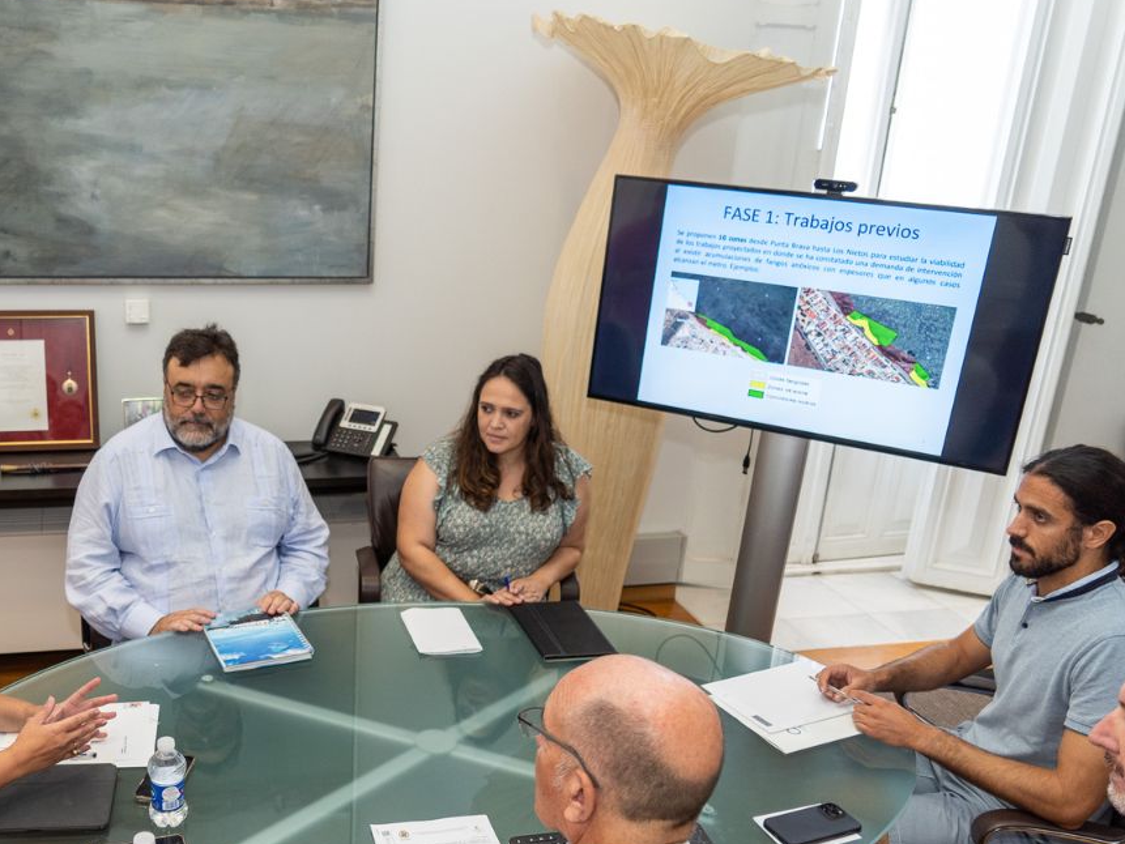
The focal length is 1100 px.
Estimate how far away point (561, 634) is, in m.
2.635
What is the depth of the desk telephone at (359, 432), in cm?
395.1
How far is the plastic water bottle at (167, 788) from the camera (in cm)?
190.6
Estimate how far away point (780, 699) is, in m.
2.338
